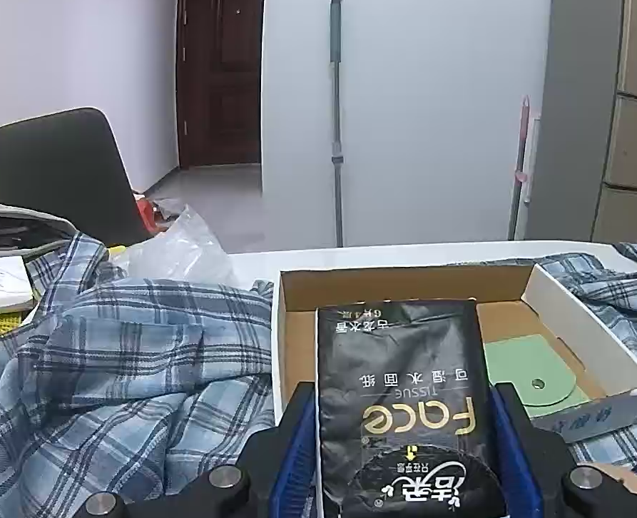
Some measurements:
1. Which has the lower depth value, pixel (211, 195) or pixel (184, 357)?
Between pixel (211, 195) and pixel (184, 357), the one that comes first in depth is pixel (184, 357).
2. closest to cam between pixel (396, 479) and pixel (152, 223)?
Of pixel (396, 479) and pixel (152, 223), the camera is closer to pixel (396, 479).
3. Determine the distance from pixel (211, 195) to pixel (184, 357).
The 3D distance between pixel (211, 195) and pixel (184, 357) comes to 323.6 centimetres.
